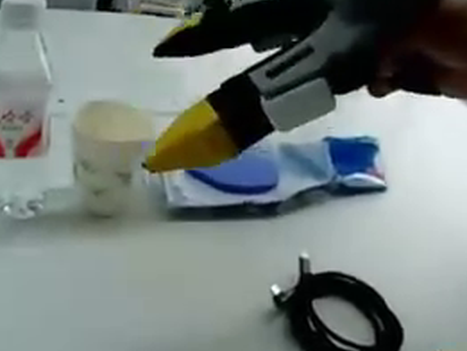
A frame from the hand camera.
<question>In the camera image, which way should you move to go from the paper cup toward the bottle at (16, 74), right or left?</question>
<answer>left</answer>
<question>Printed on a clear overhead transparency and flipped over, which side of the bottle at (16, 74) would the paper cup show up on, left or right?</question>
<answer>left</answer>
